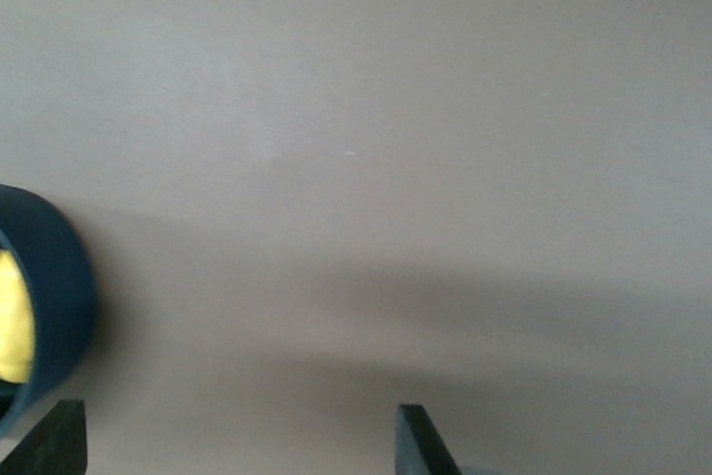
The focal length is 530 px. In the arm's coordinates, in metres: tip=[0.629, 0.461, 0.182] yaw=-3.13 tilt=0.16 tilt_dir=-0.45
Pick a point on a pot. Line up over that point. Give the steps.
Pot: pixel (59, 290)
Going straight down, the gripper lands at: (303, 299)
Error right in the image: about -0.145 m
Error up in the image: about 0.013 m
Image right, in the arm's axes = (cos(yaw), sin(yaw)) = (cos(-3.13), sin(-3.13)) = (-1.000, -0.012)
Image up, in the arm's axes = (-sin(yaw), cos(yaw)) = (0.012, -1.000)
Move = error right * image right + error up * image up = -0.145 * (-1.000, -0.012) + 0.013 * (0.012, -1.000) = (0.145, -0.011) m
New position = tip + move = (0.629, 0.461) + (0.145, -0.011) = (0.774, 0.450) m
Distance to move = sqrt(0.145^2 + (-0.011)^2) = 0.145 m
Lined up before the move (within 0.02 m)? 0.145 >= 0.02, so no
